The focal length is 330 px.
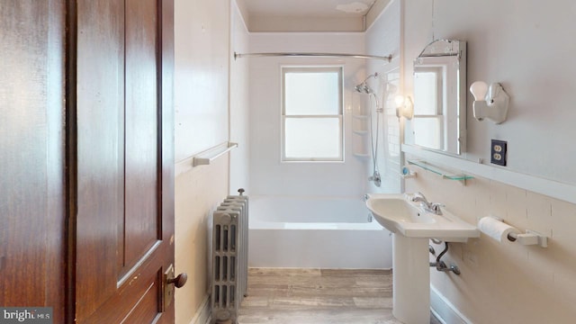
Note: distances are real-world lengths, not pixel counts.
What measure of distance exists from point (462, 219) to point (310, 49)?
2.87 metres

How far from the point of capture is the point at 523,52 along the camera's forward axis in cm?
141

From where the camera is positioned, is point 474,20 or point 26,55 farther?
point 474,20

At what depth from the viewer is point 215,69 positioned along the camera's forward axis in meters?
2.32

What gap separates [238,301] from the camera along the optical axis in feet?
6.99

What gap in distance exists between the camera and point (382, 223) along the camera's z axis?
203cm

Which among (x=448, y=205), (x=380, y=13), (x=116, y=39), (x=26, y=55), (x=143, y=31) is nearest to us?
(x=26, y=55)

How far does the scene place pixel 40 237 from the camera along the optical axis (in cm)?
44

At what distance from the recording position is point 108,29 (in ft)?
2.00

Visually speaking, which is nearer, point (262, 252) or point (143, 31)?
point (143, 31)

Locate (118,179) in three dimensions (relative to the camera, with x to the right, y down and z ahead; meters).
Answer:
(-0.33, 0.03, 0.64)

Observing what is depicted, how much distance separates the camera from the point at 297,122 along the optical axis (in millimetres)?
4266

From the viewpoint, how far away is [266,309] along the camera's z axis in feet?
7.68

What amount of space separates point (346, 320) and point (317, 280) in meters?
0.58

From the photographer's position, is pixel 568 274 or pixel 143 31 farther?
pixel 568 274

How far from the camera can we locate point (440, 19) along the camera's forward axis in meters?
2.14

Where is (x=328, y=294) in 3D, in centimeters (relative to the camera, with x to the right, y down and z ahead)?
(31, 103, 253)

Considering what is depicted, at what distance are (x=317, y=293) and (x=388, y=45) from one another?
2.38m

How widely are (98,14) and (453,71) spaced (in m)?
1.91

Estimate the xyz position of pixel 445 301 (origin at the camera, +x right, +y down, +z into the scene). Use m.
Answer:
(1.04, 0.92, 2.16)

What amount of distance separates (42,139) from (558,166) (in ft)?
5.17

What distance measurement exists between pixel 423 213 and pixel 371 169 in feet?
5.83

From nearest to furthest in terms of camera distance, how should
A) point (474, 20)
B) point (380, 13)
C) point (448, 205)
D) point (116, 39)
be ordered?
point (116, 39)
point (474, 20)
point (448, 205)
point (380, 13)
